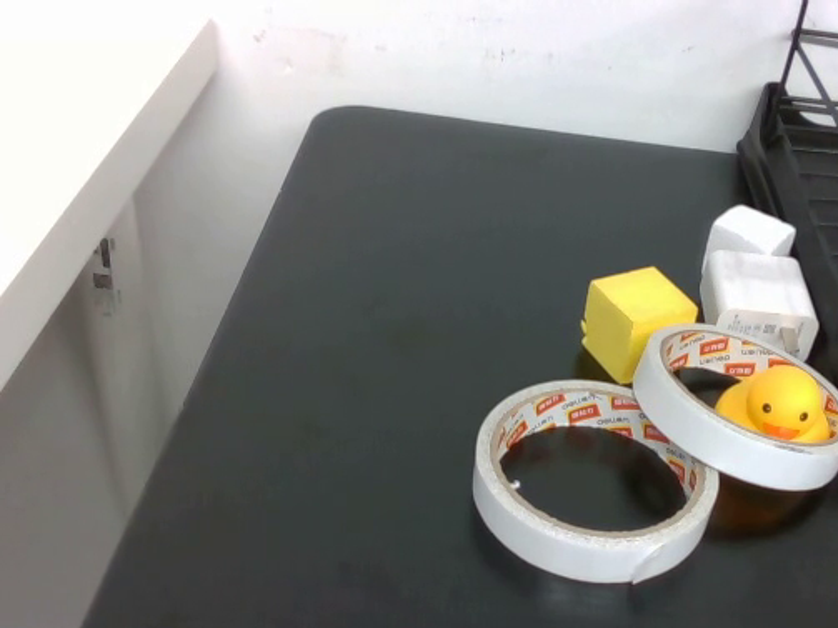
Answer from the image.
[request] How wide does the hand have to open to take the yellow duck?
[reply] 4.0 cm
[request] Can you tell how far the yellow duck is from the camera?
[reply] 39.5 cm
